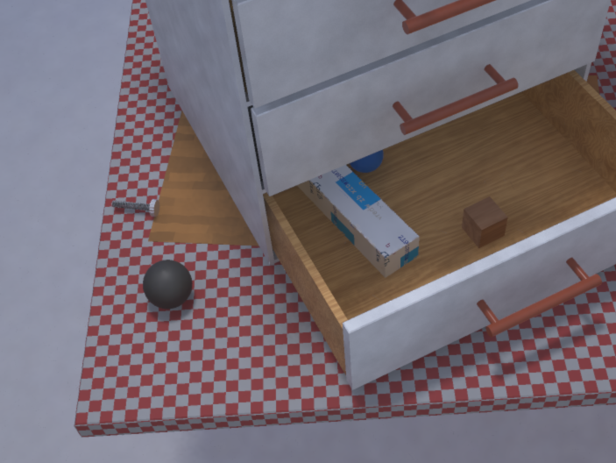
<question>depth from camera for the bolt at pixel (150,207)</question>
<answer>94.0 cm.</answer>
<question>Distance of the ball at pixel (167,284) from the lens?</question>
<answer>84.3 cm.</answer>
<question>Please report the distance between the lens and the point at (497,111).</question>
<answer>100.2 cm.</answer>
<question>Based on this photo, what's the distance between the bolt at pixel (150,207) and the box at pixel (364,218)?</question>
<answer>23.9 cm.</answer>
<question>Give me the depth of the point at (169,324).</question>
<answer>86.9 cm.</answer>
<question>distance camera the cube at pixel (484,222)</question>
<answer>86.8 cm.</answer>
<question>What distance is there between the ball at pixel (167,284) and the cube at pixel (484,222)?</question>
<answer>32.3 cm.</answer>
